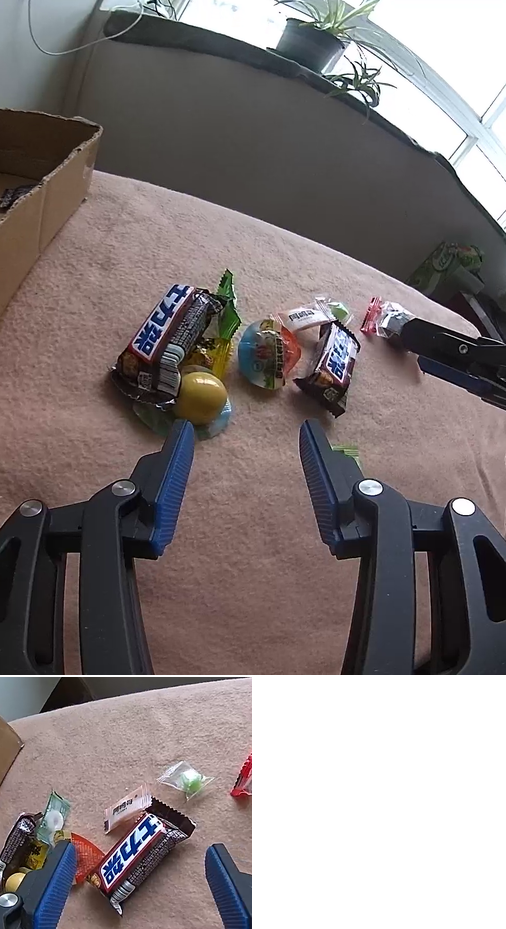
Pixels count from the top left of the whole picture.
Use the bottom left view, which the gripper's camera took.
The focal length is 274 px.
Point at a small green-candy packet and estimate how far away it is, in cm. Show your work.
Pixel: (186, 781)
Opposite edges: (177, 790), (192, 766)
Span in the image = √((192 − 177)² + (790 − 766)²) = 28 px
True span ≈ 2.0 cm
Depth = focal length × true span ÷ span in the image = 274 × 2.0 ÷ 28 = 19.6 cm
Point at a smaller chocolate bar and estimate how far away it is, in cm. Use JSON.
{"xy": [136, 860], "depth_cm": 16.1}
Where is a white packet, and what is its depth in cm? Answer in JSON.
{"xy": [127, 808], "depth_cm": 19.3}
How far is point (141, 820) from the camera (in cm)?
17.9
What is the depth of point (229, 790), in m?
0.183
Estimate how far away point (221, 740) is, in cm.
20.8
